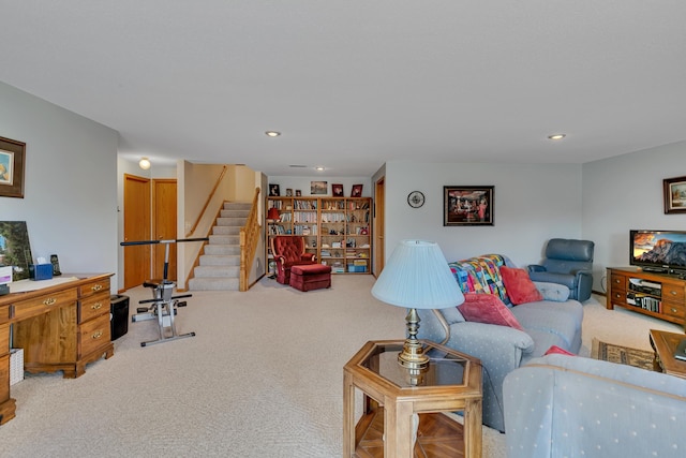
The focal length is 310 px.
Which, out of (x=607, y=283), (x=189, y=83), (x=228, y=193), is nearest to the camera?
(x=189, y=83)

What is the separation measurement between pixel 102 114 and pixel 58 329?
1938 millimetres

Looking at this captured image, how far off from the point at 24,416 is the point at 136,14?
8.17ft

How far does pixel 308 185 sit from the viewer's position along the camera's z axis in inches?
293

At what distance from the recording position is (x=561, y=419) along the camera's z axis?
0.93 m

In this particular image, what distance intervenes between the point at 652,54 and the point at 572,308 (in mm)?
2029

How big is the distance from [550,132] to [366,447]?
370 cm

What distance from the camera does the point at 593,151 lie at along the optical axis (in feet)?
14.9

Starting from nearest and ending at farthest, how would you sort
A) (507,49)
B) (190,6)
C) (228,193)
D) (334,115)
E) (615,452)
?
(615,452) → (190,6) → (507,49) → (334,115) → (228,193)

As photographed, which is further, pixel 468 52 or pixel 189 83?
pixel 189 83

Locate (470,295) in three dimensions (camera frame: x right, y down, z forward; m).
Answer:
(0.87, 0.46, 2.15)

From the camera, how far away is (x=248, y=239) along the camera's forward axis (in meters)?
5.79

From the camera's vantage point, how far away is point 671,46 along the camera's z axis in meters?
1.79

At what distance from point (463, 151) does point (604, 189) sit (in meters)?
2.60

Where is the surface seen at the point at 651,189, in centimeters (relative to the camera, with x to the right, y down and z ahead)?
(433, -56, 439)

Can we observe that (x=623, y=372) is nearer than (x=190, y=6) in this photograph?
Yes

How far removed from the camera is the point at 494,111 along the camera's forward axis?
2.86m

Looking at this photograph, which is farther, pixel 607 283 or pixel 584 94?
pixel 607 283

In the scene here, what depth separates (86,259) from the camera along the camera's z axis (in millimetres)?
3105

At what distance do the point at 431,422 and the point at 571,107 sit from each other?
2821 millimetres

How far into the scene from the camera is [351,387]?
144cm

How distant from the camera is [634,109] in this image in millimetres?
2832

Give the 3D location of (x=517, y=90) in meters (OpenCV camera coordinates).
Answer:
(1.34, -1.06, 2.40)
